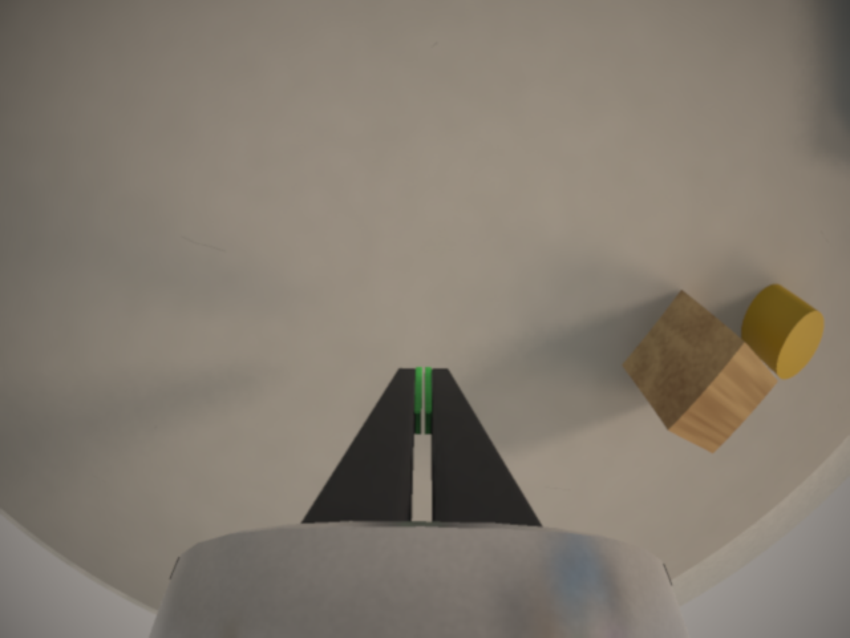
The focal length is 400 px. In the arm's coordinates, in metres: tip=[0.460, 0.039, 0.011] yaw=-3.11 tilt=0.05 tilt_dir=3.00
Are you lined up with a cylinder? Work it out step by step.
Cylinder: at (782, 330)
Spot straight below the gripper: (419, 327)
Error right in the image ≈ 0.164 m
Error up in the image ≈ 0.009 m
Image right, in the arm's axes = (cos(yaw), sin(yaw)) = (cos(-3.11), sin(-3.11)) = (-1.000, -0.032)
Image up, in the arm's axes = (-sin(yaw), cos(yaw)) = (0.032, -1.000)
Move = error right * image right + error up * image up = 0.164 * (-1.000, -0.032) + 0.009 * (0.032, -1.000) = (-0.164, -0.014) m
Target = tip + move = (0.460, 0.039) + (-0.164, -0.014) = (0.296, 0.025) m
Length of the move = sqrt((-0.164)^2 + (-0.014)^2) = 0.165 m
Lined up (within 0.02 m)? 0.165 >= 0.02, so no
